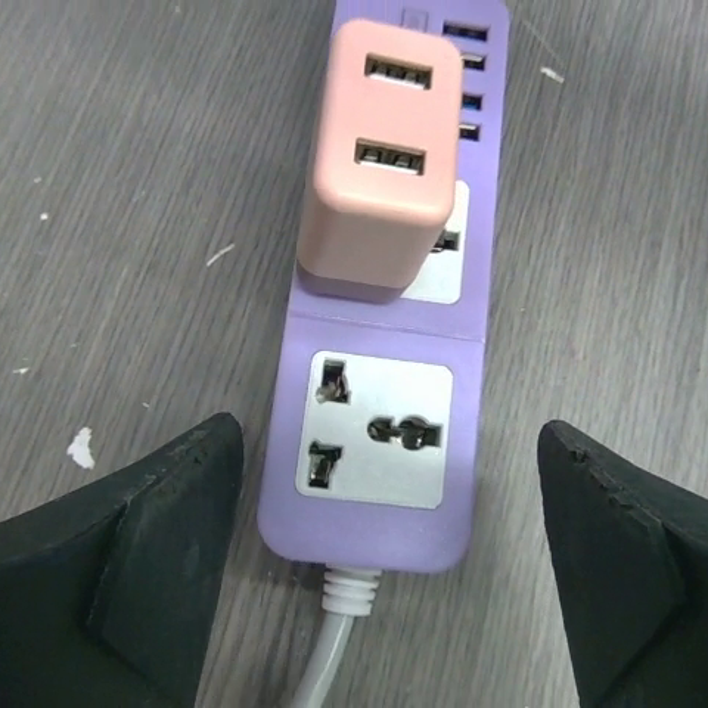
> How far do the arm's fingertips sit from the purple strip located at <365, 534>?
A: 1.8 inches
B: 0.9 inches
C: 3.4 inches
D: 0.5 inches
B
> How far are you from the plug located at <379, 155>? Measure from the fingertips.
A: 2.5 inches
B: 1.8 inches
A
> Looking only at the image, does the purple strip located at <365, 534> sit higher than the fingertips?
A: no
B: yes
A
